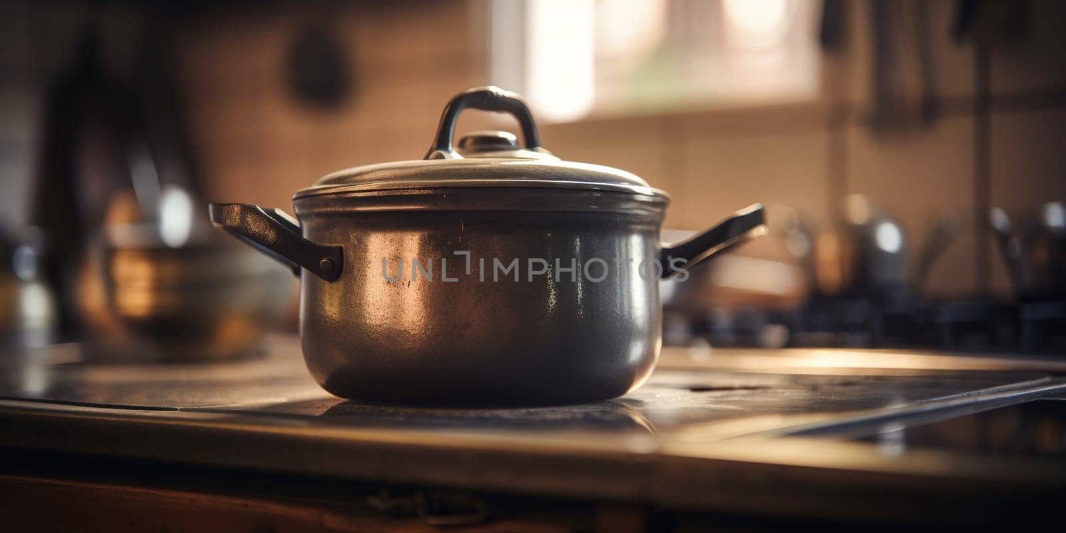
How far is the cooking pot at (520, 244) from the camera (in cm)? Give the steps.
Endpoints: (210, 216), (764, 216)
Actual size ≈ 36.7 cm
Apparent size = 764 - 210 = 554 px
Focal length ≈ 950 px
Distance = focal length * actual size / apparent size = 950 * 36.7 / 554 = 62.9 cm
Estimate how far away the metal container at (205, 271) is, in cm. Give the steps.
Endpoints: (76, 285), (296, 284)
Actual size ≈ 27.4 cm
Apparent size = sqrt((296 - 76)^2 + (285 - 284)^2) = 220 px
Distance = focal length * actual size / apparent size = 950 * 27.4 / 220 = 118.3 cm
